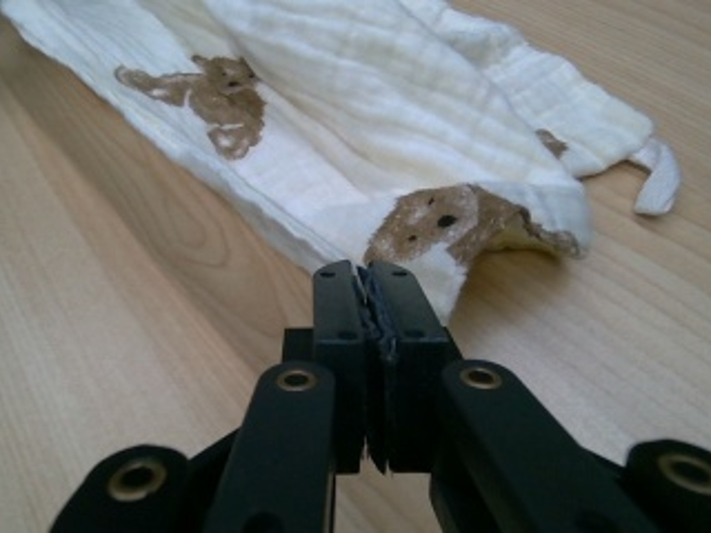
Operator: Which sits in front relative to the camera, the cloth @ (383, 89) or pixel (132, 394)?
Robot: Pixel (132, 394)
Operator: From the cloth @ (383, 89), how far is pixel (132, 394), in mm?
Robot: ~137 millimetres
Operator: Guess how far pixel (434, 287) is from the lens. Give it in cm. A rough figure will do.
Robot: ~14 centimetres
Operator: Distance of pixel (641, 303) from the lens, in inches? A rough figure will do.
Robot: ~6 inches
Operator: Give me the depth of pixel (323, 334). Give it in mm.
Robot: ~77 millimetres
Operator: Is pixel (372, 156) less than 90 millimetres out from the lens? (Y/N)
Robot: N
